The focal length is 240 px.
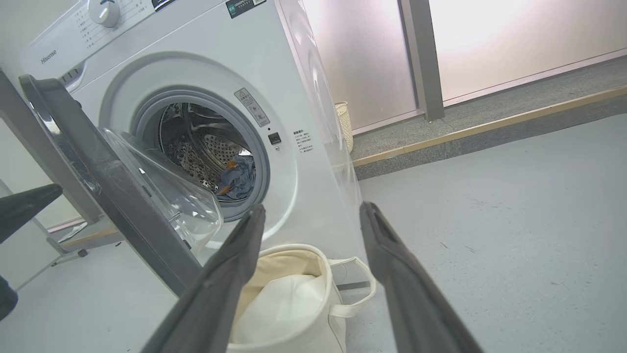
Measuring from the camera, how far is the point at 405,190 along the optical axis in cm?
100.4

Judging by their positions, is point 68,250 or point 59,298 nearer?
point 59,298

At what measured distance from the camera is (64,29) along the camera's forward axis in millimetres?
450

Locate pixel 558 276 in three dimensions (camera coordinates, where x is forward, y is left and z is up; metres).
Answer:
(0.509, -0.547, -0.225)

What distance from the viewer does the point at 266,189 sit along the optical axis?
57.7 centimetres

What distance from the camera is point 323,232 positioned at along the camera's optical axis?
58.6cm

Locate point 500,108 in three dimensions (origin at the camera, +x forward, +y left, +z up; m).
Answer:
(1.087, -0.866, 0.306)

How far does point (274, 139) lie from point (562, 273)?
2.300 feet

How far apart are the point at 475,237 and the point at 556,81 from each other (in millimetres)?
1045

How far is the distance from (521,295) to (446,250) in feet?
0.637

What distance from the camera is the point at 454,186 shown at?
0.914 meters

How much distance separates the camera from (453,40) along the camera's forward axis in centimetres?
115.0

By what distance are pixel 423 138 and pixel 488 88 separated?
50.2cm

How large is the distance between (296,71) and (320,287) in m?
0.470

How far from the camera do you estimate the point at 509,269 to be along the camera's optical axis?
1.861 feet

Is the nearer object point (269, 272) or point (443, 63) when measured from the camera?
point (269, 272)

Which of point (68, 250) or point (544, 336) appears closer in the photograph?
point (544, 336)

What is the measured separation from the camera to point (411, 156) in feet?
3.680

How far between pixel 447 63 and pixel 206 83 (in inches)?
47.58

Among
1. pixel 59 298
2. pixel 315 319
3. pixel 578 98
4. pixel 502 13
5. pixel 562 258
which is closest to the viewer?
pixel 315 319

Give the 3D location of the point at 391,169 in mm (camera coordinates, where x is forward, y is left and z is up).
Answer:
(1162, -381, 26)

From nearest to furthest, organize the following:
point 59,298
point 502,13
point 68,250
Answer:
1. point 502,13
2. point 59,298
3. point 68,250

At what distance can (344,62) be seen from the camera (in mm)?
1244
